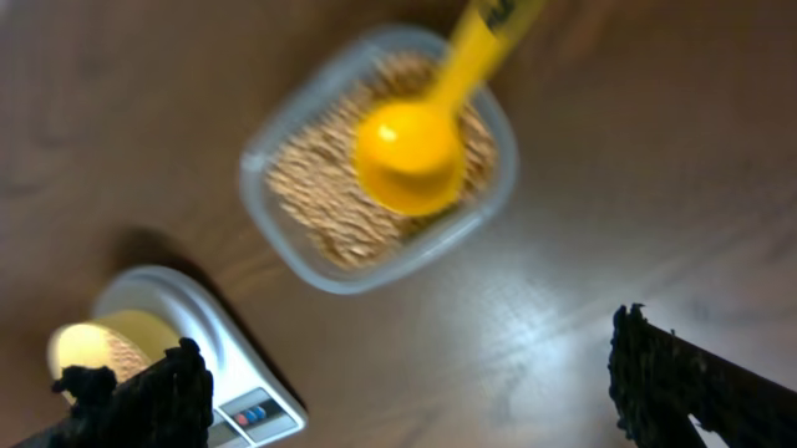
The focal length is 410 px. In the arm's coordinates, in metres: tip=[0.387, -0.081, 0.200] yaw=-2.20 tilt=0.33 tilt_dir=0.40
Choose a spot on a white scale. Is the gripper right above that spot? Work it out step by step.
White scale: at (258, 415)
Going straight down, the gripper lands at: (466, 222)
Gap right in the image ~ -0.200 m
Gap up in the image ~ -0.230 m
Image right, in the arm's axes = (cos(yaw), sin(yaw)) = (cos(-2.20), sin(-2.20)) = (-0.589, -0.808)
Image up, in the arm's axes = (-sin(yaw), cos(yaw)) = (0.808, -0.589)
Move = gap right * image right + gap up * image up = -0.200 * (-0.589, -0.808) + (-0.230) * (0.808, -0.589) = (-0.068, 0.297) m
New position = tip + move = (0.387, -0.081) + (-0.068, 0.297) = (0.319, 0.216) m
Distance to move = sqrt((-0.068)**2 + 0.297**2) = 0.305 m
Lined up (within 0.02 m)? 0.305 >= 0.02, so no
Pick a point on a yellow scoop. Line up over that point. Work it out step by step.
Yellow scoop: at (407, 149)
Going straight down, the gripper lands at: (466, 222)
Gap right in the image ~ -0.035 m
Gap up in the image ~ 0.039 m
Image right, in the arm's axes = (cos(yaw), sin(yaw)) = (cos(-2.20), sin(-2.20)) = (-0.589, -0.808)
Image up, in the arm's axes = (-sin(yaw), cos(yaw)) = (0.808, -0.589)
Move = gap right * image right + gap up * image up = -0.035 * (-0.589, -0.808) + 0.039 * (0.808, -0.589) = (0.052, 0.005) m
New position = tip + move = (0.387, -0.081) + (0.052, 0.005) = (0.439, -0.076) m
Distance to move = sqrt(0.052**2 + 0.005**2) = 0.052 m
Lined up before the move (within 0.02 m)? 0.052 >= 0.02, so no
